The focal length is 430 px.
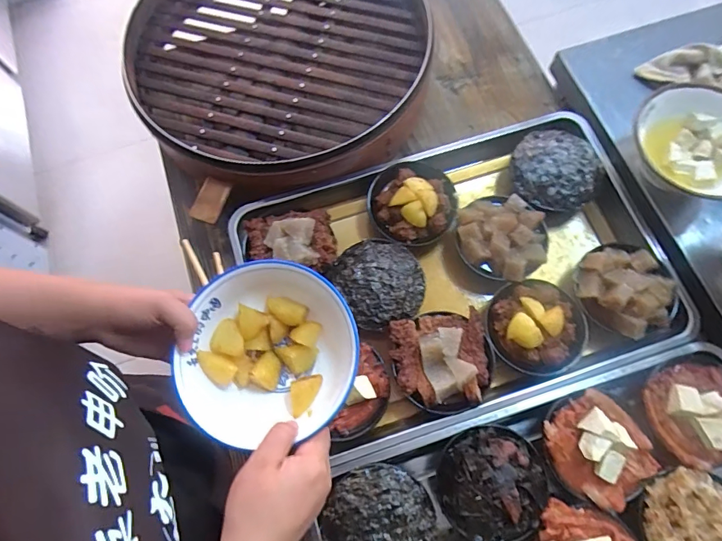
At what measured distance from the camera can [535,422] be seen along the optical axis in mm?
605

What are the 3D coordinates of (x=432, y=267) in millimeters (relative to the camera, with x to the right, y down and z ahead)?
(110, -4, 674)

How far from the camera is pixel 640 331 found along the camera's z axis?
578mm

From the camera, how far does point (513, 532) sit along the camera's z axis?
0.516 m

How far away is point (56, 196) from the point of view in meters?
1.558

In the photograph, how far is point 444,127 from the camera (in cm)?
77.1

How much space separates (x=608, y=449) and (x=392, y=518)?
272 millimetres

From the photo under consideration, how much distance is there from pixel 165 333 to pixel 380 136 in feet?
1.386

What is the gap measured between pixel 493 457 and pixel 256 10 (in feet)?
2.594

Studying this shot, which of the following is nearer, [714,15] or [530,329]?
[530,329]

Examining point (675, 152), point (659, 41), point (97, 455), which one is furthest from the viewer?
point (659, 41)

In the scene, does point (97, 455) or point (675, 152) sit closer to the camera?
point (97, 455)

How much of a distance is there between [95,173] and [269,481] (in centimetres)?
159.3

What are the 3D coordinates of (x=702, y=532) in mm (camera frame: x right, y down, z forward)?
(399, 307, 509)

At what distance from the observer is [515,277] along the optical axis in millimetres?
622

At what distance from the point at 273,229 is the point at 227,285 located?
0.769ft

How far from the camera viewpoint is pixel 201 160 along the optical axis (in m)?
0.631

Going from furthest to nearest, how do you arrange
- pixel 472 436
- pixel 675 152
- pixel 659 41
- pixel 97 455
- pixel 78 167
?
pixel 78 167 > pixel 659 41 > pixel 675 152 > pixel 472 436 > pixel 97 455

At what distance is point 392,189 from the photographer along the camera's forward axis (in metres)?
0.663

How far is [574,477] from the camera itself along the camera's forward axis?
544mm

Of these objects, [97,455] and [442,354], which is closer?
[97,455]

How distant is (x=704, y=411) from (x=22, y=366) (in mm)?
692

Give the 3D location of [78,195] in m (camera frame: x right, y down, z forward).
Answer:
(-1.023, -0.274, 1.575)
